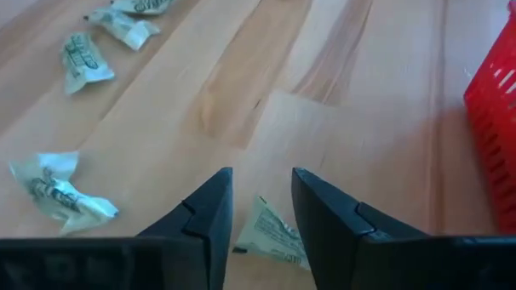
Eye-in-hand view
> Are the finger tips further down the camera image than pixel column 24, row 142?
yes
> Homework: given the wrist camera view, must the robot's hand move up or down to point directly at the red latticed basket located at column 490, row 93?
up
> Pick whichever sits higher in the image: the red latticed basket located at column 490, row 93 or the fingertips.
the red latticed basket located at column 490, row 93
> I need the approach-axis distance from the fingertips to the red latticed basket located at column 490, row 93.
4.4cm
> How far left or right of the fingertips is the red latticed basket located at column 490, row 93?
11.7cm right
